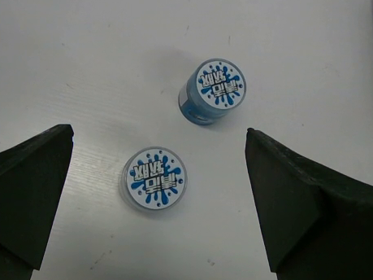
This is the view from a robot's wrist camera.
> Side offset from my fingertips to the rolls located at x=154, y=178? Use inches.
0.4 to the left
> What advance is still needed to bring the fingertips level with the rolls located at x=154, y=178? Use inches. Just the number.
2.2
